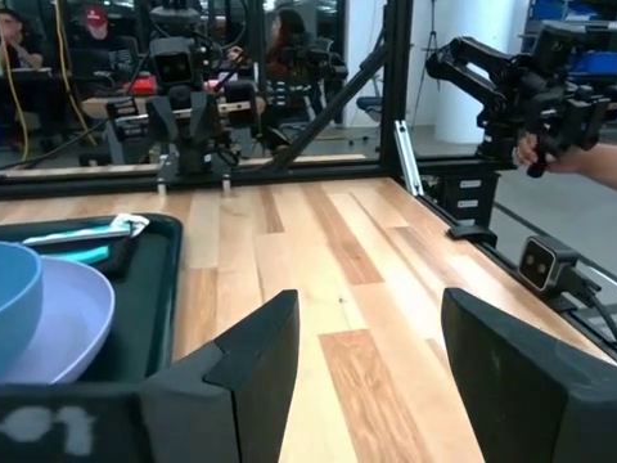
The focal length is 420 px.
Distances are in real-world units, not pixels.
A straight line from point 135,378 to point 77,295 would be 12 centimetres long.
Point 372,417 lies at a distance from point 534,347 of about 24 centimetres.
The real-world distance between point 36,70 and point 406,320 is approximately 404 centimetres.
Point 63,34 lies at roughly 340 centimetres from the camera.
